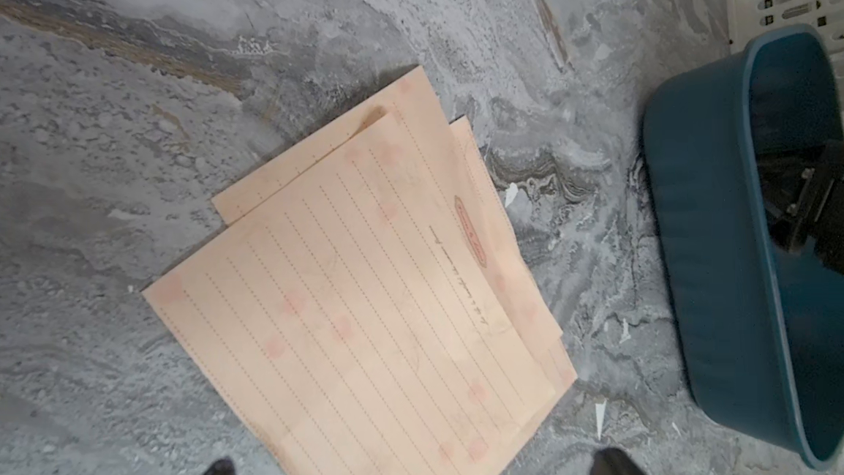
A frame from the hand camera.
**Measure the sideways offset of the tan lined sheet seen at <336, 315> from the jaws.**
Left by 3.1 cm

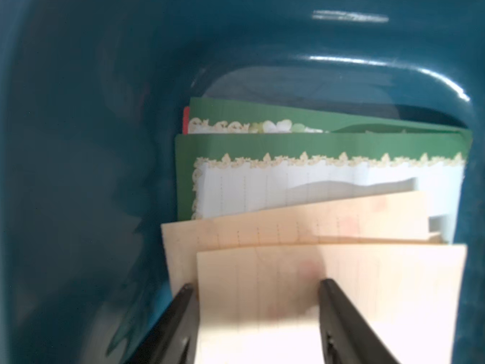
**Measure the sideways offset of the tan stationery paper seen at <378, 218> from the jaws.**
Right by 4.6 cm

